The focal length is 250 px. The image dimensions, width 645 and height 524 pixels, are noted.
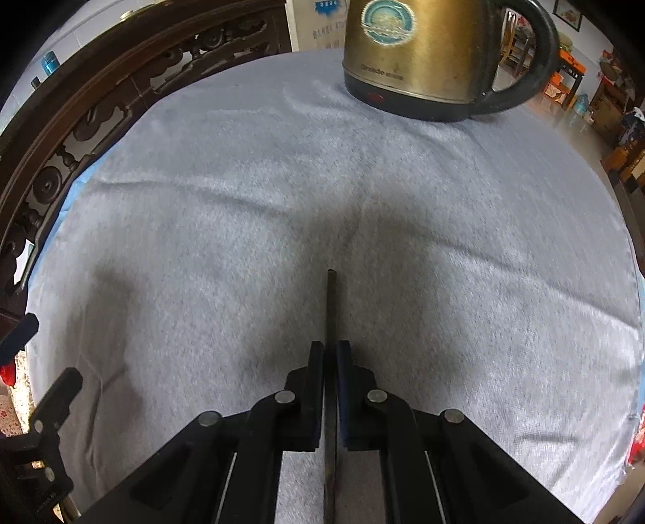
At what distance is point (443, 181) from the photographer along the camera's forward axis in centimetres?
16.3

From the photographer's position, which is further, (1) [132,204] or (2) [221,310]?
(1) [132,204]

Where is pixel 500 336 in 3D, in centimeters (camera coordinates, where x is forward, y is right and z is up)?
(12.4, 10.7, -3.3)

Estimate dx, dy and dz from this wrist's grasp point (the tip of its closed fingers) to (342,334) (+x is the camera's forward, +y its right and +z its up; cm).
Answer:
(0.3, 0.7, 0.9)

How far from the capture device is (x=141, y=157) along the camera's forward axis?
207 mm

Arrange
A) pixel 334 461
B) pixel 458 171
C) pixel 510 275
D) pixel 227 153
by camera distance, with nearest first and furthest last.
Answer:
pixel 334 461 → pixel 510 275 → pixel 458 171 → pixel 227 153

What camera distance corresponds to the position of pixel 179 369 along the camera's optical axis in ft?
0.42

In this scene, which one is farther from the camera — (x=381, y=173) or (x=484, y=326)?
(x=381, y=173)

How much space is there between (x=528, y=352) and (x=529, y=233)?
9.5 centimetres

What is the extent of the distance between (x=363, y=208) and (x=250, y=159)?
0.346ft

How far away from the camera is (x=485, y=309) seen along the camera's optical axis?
5.14 inches

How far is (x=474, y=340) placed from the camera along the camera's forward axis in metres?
0.12

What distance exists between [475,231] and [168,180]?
264 millimetres

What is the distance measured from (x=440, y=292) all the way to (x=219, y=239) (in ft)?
0.48

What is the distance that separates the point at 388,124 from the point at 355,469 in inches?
10.42

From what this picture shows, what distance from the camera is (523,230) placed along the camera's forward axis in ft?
0.48

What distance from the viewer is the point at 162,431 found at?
0.12 metres

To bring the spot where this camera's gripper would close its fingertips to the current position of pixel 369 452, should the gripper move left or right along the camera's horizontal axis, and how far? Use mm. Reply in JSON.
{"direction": "right", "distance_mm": 22}

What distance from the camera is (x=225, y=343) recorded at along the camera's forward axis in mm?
133

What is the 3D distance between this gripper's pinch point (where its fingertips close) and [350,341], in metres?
0.01

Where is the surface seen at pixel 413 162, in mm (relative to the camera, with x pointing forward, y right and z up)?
(171, 68, 96)

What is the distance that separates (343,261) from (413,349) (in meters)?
0.07

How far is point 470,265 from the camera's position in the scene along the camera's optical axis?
14.0 centimetres

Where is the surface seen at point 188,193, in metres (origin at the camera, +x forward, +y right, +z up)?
(0.175, -0.117, 0.076)

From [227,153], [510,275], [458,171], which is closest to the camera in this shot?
[510,275]

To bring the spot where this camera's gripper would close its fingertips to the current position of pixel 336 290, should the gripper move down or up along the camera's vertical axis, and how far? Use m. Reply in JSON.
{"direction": "up", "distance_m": 0.033}

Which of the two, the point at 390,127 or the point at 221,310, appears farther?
the point at 390,127
